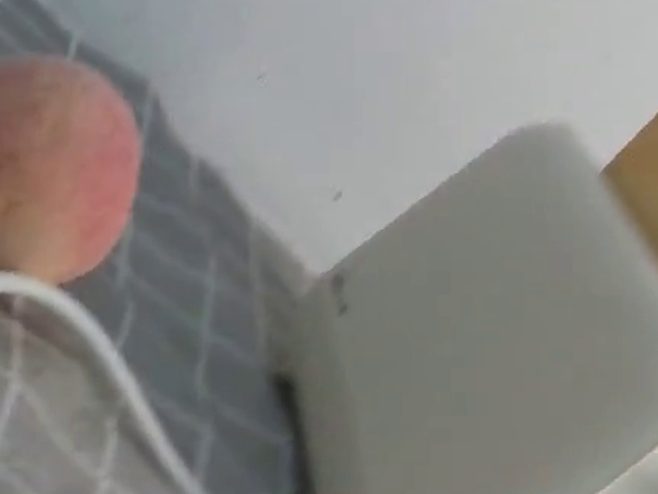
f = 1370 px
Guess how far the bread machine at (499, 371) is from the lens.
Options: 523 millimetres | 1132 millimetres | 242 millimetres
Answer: 523 millimetres
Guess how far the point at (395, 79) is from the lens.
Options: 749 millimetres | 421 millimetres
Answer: 749 millimetres
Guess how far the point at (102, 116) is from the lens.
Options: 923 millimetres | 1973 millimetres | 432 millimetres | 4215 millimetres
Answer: 432 millimetres
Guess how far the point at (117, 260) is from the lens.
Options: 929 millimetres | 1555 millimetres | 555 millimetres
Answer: 555 millimetres
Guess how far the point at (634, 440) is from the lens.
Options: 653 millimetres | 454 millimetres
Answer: 454 millimetres
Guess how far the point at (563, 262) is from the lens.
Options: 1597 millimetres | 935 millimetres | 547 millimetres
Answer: 547 millimetres
